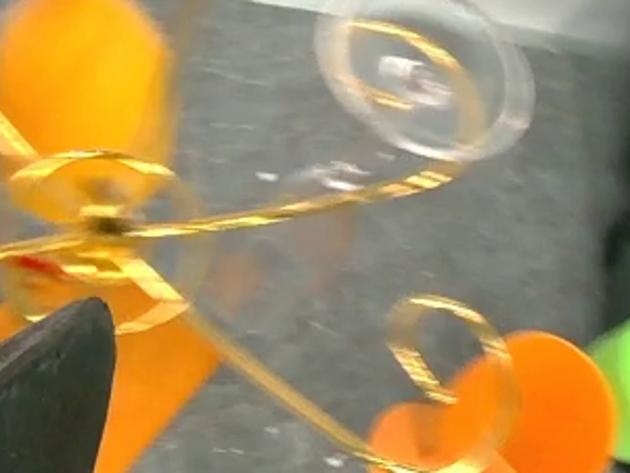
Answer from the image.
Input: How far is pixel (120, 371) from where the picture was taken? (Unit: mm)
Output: 549
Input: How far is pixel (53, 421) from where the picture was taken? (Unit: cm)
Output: 12.6
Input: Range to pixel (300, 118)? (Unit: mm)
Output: 678
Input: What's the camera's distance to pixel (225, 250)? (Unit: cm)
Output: 62.0
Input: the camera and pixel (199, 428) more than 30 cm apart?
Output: yes
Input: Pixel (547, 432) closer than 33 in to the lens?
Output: yes
